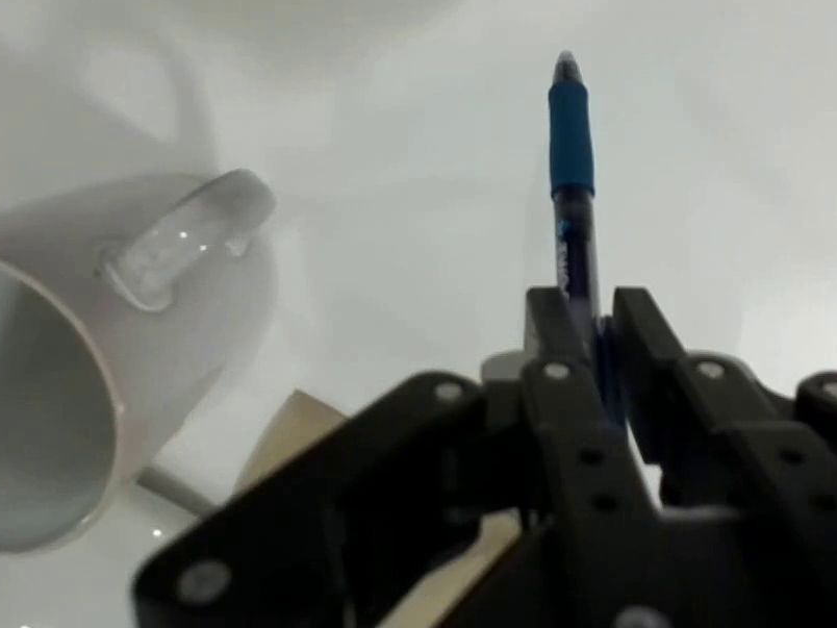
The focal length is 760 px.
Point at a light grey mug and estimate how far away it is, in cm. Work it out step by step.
Position in the image: (130, 327)
Opposite edges: (13, 208), (95, 521)
Size in the image = √((95 - 13)² + (521 - 208)²) = 324 px
Real size ≈ 8.7 cm
Depth = focal length × real size / size in the image = 760 × 8.7 / 324 = 20.4 cm
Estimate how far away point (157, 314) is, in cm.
20.8
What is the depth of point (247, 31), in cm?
28.1
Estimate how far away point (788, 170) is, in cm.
28.4
